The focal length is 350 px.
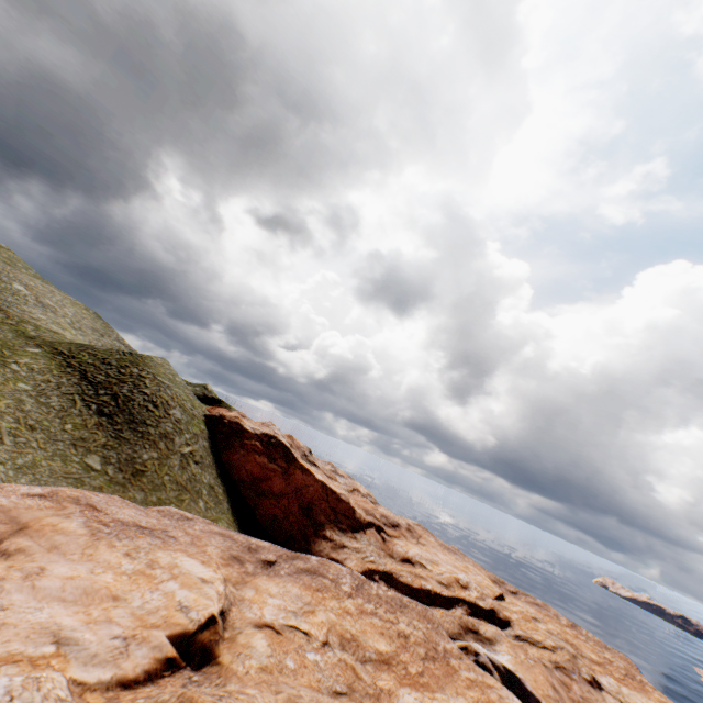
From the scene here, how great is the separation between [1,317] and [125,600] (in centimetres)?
4014

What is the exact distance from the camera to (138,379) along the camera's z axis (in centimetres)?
3753

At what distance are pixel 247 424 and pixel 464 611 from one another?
3246 cm

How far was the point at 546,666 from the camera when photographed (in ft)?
99.7

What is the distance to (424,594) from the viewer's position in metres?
37.6

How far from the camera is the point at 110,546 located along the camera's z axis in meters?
19.3

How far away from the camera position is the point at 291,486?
1631 inches

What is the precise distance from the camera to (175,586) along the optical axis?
61.1 ft

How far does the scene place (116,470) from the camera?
1108 inches

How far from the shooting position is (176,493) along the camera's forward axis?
30.5m

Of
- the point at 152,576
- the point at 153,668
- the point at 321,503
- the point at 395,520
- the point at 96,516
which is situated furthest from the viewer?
the point at 395,520

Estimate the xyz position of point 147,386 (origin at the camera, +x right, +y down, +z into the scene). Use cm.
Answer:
(-2165, 368, 3734)

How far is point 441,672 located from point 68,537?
77.9 ft

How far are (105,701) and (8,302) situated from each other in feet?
175

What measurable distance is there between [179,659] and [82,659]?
13.0ft

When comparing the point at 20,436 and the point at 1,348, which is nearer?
the point at 20,436

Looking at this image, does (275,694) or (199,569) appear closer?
(275,694)

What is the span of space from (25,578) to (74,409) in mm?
18173

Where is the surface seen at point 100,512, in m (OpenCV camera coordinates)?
(-15.29, 9.80, 21.41)

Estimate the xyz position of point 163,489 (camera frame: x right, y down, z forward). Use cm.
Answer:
(-1601, 1172, 2988)

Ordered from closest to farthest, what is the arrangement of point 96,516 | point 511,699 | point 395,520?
point 96,516 → point 511,699 → point 395,520

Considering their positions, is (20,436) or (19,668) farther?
(20,436)

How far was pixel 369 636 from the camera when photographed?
76.3 ft
